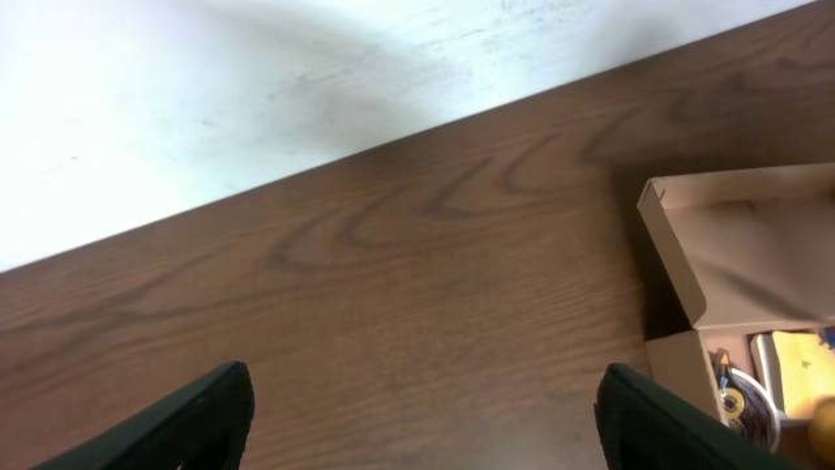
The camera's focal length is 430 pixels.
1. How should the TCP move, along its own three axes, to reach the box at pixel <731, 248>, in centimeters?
right: 30.9, down: 12.3, forward: 29.9
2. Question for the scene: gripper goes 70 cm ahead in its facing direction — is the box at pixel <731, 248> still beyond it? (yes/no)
no
